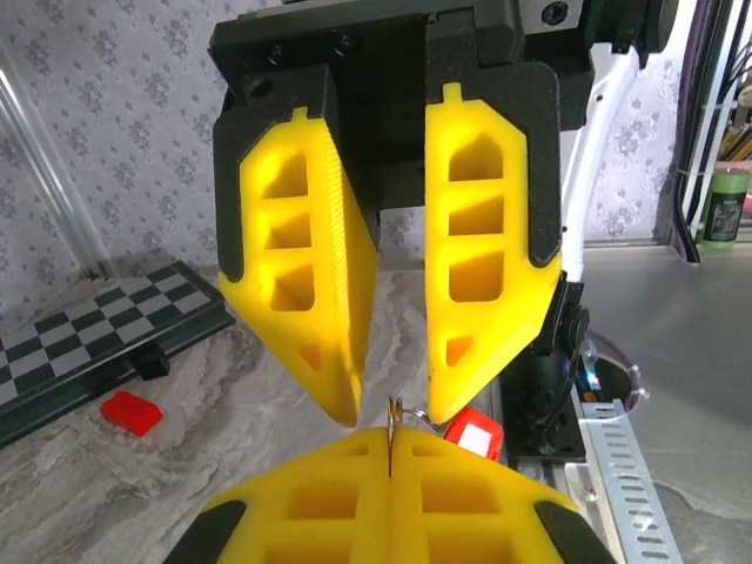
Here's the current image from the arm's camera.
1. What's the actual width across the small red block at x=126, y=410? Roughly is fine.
3 cm
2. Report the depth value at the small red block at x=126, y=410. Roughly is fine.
51 cm
